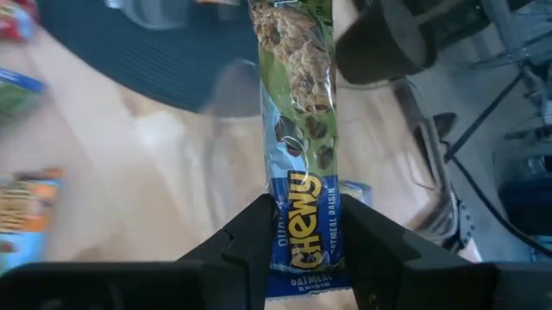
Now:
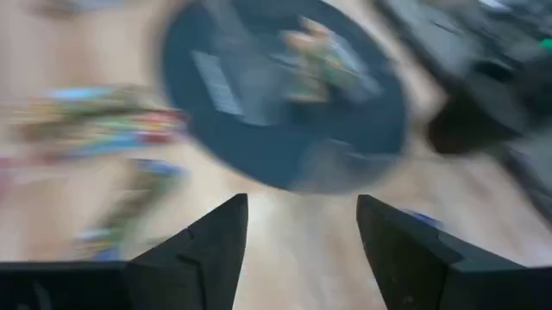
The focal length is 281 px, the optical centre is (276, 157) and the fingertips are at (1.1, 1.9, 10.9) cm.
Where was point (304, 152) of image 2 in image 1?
[215, 71]
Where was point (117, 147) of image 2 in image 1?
out of view
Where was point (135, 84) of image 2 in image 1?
out of view
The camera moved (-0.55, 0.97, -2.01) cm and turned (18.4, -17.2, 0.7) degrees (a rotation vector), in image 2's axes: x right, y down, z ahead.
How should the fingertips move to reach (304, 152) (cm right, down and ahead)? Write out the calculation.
Match in image 1: (215, 71)
Lens distortion: small, but the shift is too small to rely on once the turn is undone
Depth: about 33.1 cm
Right of the camera = (x - centre x) * depth / focal length = (304 - 276) * 33.1 / 281 = 3.3 cm
Down from the camera = (y - centre y) * depth / focal length = (152 - 157) * 33.1 / 281 = -0.6 cm
From the fingertips = (right, down, depth) - fingertips = (3.3, -0.6, 33.1) - (1.1, 1.9, 10.9) = (2.2, -2.5, 22.2) cm
Would the fingertips close on that exact spot? no
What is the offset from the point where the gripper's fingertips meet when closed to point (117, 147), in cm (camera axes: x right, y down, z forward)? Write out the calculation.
Match in image 1: out of view, so can't triangulate
Depth: about 26.4 cm
Right of the camera: about -15.1 cm
Down from the camera: about -0.9 cm
From the fingertips = (right, down, depth) - fingertips = (-15.1, -0.9, 26.4) - (1.1, 1.9, 10.9) = (-16.2, -2.8, 15.5) cm
Would the fingertips close on that exact spot? no
